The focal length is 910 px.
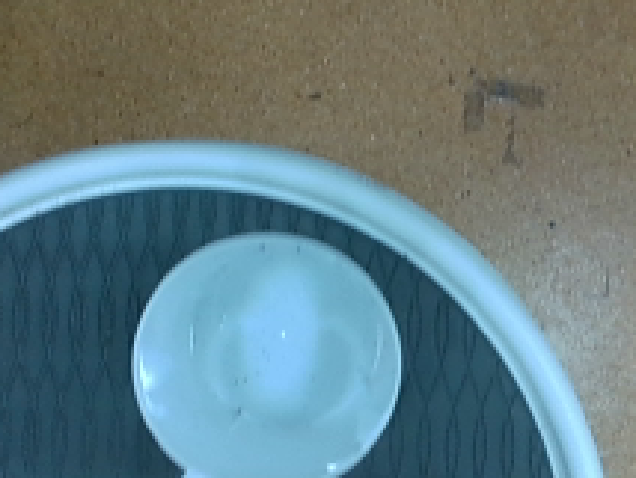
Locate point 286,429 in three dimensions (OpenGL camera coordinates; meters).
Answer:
(-0.010, -0.063, -0.302)

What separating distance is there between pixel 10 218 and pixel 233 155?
0.081 meters

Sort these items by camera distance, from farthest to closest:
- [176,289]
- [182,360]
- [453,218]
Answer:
[453,218]
[182,360]
[176,289]

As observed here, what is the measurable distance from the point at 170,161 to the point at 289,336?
2.91 inches

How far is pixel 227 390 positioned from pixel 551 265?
0.812ft

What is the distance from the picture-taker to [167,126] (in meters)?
0.509

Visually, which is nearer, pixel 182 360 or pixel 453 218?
pixel 182 360

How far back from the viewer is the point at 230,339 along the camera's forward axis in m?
0.316

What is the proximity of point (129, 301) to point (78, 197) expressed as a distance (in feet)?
0.134

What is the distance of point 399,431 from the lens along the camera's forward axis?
1.066 ft

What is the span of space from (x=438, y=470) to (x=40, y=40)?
0.334 meters

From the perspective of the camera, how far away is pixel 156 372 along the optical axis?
265mm

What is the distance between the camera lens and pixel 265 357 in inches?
12.41

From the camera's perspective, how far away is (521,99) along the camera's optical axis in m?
0.505

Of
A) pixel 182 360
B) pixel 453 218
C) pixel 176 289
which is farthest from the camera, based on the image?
pixel 453 218

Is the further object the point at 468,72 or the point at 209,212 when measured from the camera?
the point at 468,72

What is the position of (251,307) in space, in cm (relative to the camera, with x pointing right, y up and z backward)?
(-2.3, -2.4, -31.6)

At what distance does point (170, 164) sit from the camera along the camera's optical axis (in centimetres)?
32.2

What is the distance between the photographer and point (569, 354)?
49.6 cm

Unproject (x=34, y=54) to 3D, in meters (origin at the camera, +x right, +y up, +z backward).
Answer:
(-0.156, 0.101, -0.513)

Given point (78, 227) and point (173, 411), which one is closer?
point (173, 411)

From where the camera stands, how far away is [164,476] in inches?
12.86

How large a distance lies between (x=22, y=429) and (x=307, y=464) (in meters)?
0.123
